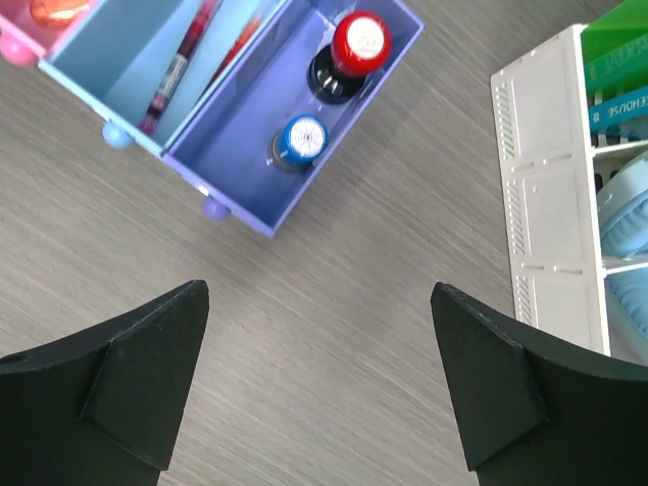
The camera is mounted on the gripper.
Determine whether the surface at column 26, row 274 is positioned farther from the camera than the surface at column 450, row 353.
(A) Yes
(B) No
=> (A)
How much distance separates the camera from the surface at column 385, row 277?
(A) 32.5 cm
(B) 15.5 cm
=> (A)
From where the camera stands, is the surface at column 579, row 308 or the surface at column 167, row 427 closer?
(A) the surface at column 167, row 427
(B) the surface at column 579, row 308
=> (A)
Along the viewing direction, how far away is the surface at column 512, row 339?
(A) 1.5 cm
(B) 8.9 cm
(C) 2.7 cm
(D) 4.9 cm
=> (B)
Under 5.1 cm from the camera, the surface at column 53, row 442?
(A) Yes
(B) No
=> (B)
